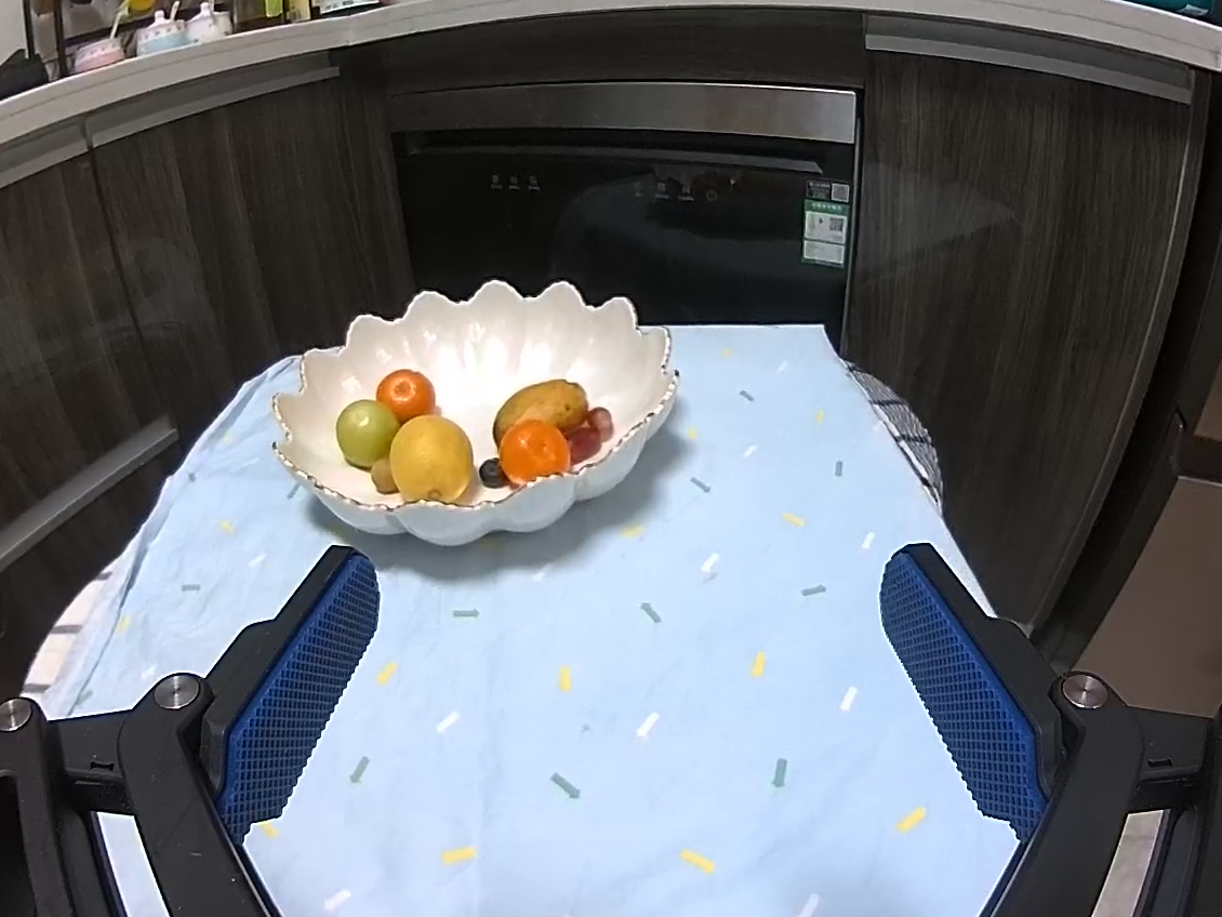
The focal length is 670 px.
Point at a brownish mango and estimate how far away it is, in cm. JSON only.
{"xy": [540, 407], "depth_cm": 45.6}
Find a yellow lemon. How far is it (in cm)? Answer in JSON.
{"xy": [433, 460], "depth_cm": 39.0}
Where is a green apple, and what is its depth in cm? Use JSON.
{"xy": [366, 430], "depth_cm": 43.4}
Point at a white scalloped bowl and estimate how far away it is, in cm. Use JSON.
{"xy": [510, 341], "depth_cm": 55.8}
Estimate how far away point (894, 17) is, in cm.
49.5
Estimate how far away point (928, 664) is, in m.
0.089
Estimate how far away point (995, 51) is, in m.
0.466
